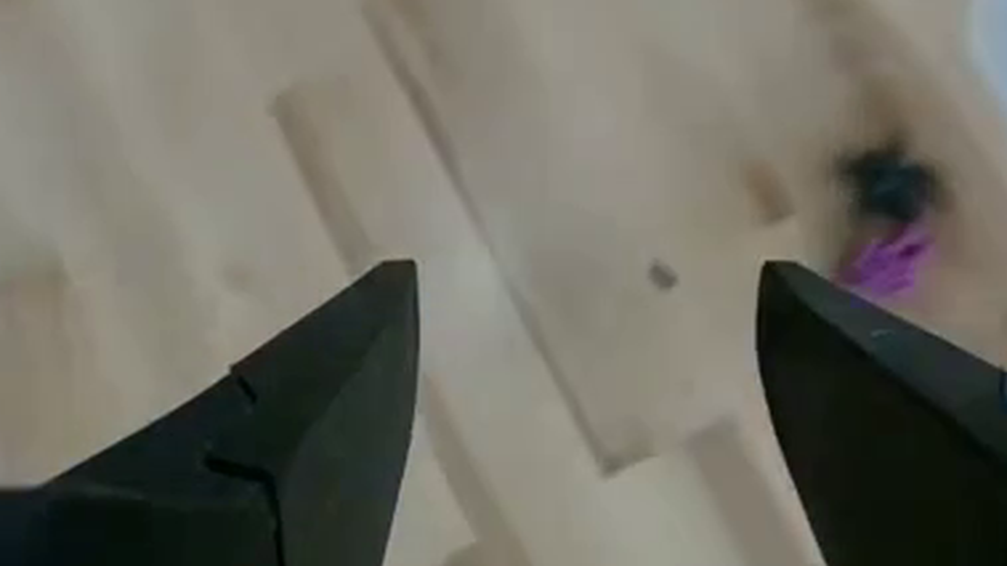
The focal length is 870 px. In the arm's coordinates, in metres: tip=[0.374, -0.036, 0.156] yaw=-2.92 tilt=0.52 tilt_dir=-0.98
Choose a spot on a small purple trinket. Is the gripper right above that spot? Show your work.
Small purple trinket: pixel (883, 272)
Going straight down, the gripper lands at: (663, 289)
Gap right in the picture ≈ 0.062 m
Gap up in the picture ≈ 0.006 m
Picture right, in the arm's axes = (cos(yaw), sin(yaw)) = (cos(-2.92), sin(-2.92)) = (-0.976, -0.220)
Picture up, in the arm's axes = (-sin(yaw), cos(yaw)) = (0.220, -0.976)
Move = gap right × picture right + gap up × picture up = 0.062 × (-0.976, -0.220) + 0.006 × (0.220, -0.976) = (-0.059, -0.019) m
New position = tip + move = (0.374, -0.036) + (-0.059, -0.019) = (0.315, -0.055) m
Length of the move = √((-0.059)² + (-0.019)²) = 0.062 m
Lined up (within 0.02 m)? 0.062 ≥ 0.02, so no
